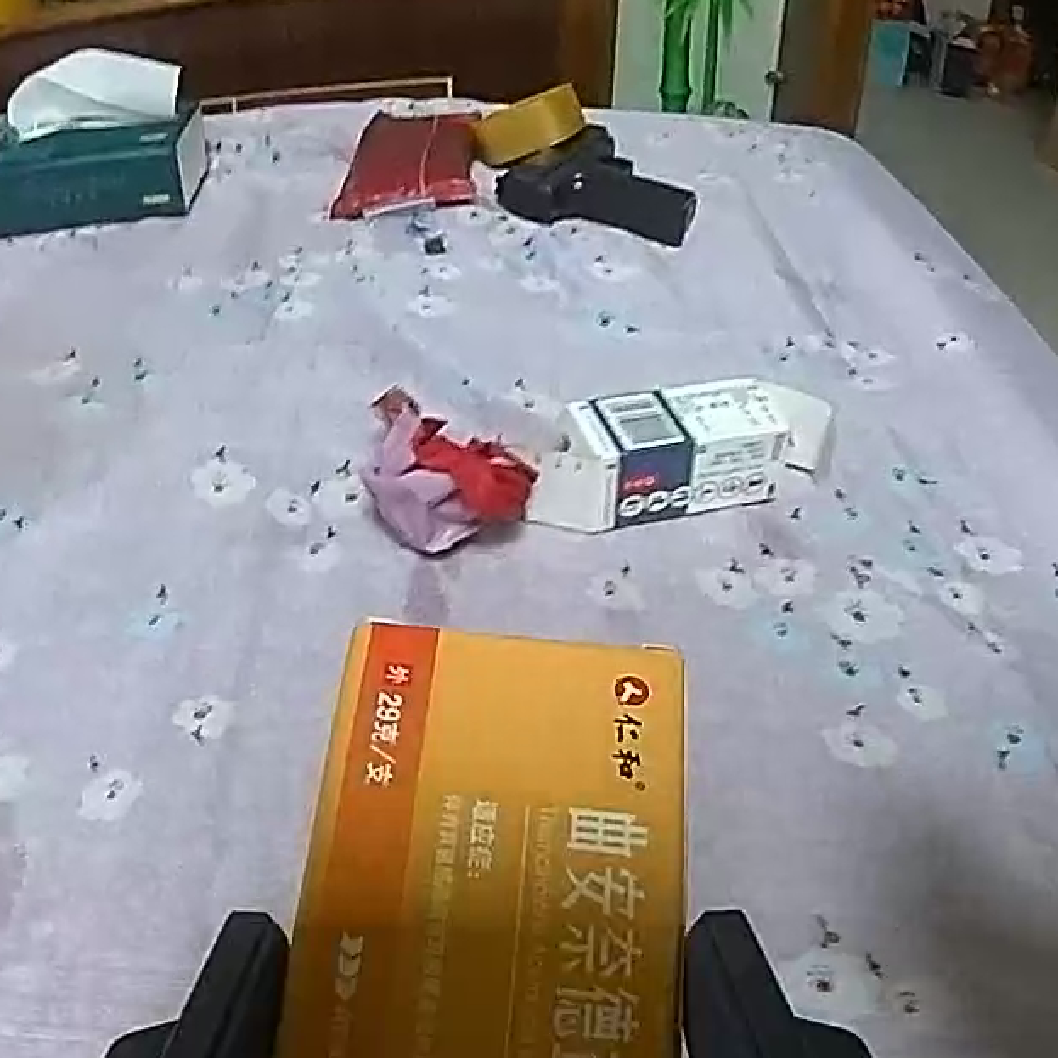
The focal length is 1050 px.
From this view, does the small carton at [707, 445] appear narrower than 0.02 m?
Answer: No.
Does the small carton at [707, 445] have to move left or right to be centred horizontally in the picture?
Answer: left
